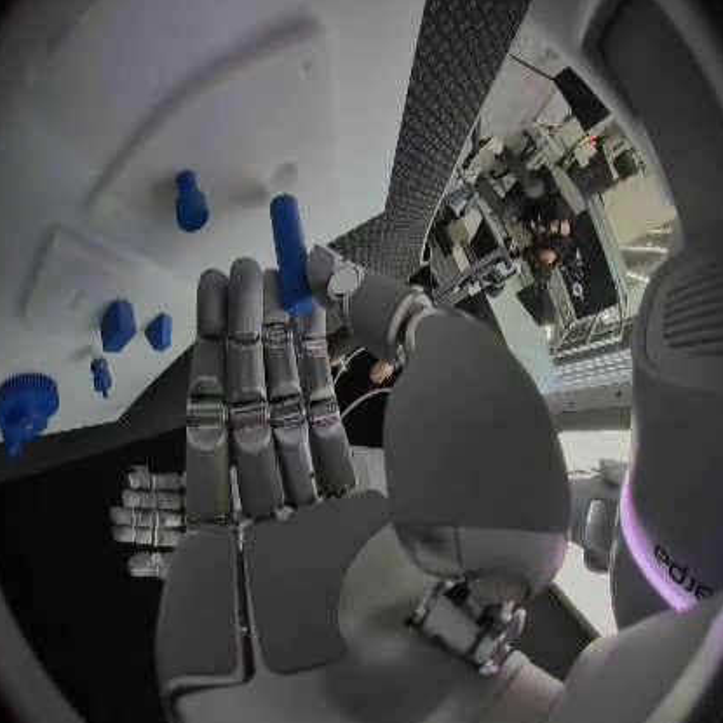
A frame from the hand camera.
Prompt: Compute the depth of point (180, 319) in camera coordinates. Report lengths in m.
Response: 0.152 m

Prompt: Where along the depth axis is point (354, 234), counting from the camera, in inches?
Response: 9.1 in

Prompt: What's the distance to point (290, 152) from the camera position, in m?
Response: 0.098 m

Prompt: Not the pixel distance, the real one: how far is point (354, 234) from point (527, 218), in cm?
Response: 274.5 cm

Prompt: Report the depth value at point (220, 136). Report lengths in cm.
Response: 6.7 cm

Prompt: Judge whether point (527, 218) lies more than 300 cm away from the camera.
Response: nope

